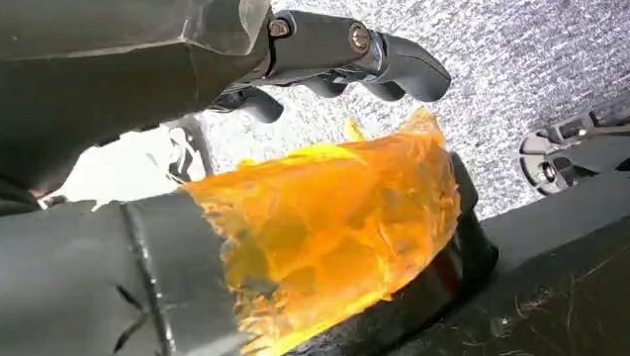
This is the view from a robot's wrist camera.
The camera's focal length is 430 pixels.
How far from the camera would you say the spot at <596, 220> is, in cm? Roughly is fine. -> 12 cm
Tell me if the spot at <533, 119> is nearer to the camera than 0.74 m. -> Yes
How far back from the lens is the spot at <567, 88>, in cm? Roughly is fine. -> 49 cm
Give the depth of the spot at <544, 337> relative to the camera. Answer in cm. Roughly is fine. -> 10 cm
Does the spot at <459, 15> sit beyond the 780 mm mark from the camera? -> No
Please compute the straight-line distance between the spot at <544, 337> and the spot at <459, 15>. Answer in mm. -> 547 mm
